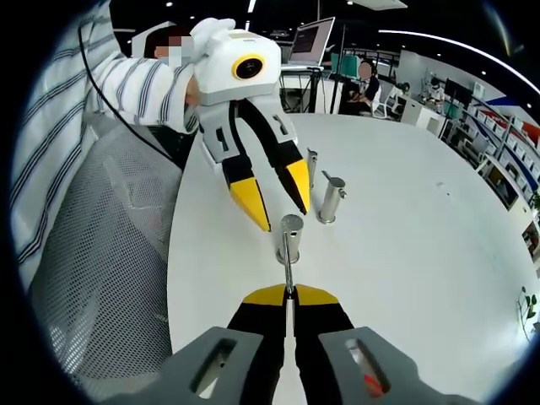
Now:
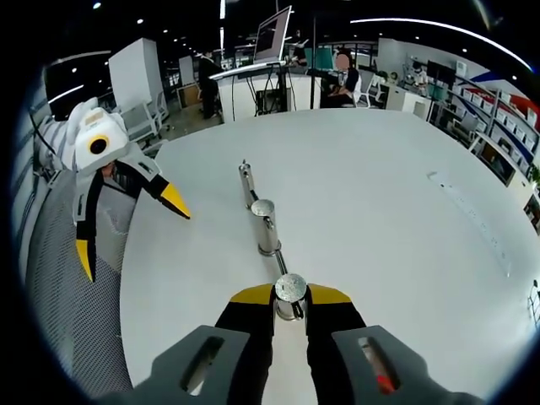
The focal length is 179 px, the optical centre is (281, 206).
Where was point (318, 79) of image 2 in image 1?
[340, 84]
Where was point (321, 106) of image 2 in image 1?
[340, 111]
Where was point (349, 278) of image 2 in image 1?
[383, 247]
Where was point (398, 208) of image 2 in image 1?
[414, 205]
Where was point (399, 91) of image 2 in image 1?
[415, 105]
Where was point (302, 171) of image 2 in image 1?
[342, 167]
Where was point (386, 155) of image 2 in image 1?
[404, 164]
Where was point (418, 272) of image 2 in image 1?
[428, 252]
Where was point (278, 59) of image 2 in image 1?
[317, 64]
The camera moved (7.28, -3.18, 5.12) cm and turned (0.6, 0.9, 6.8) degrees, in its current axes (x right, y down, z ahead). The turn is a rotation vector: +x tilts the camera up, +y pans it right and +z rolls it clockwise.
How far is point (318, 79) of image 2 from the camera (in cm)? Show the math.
Match in image 1: (340, 84)
Lens distortion: too large to triangulate
Estimated depth ≈ 166.0 cm
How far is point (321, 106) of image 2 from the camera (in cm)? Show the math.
Match in image 1: (340, 111)
Lens distortion: too large to triangulate
Estimated depth ≈ 206.1 cm
